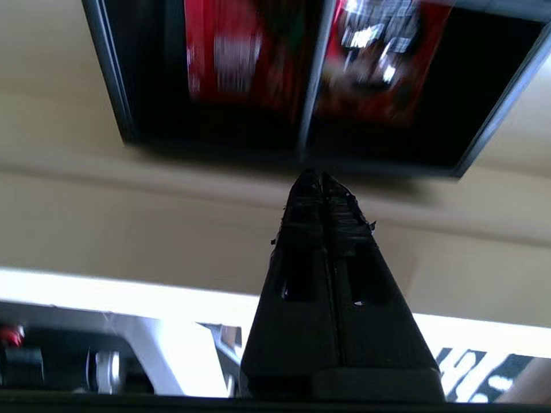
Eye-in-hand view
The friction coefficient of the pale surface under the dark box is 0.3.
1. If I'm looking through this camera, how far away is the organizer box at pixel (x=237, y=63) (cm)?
19.6 cm
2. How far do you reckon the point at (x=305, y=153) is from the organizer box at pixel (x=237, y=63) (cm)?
6.2 cm
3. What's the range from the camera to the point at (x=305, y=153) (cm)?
18.5 cm
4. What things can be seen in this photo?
A black gripper, a dark divided box, red packages and a pale surface
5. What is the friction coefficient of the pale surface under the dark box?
The friction coefficient of the pale surface is 0.3.
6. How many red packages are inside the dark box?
Two red packages
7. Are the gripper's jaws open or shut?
The gripper's jaws are shut.
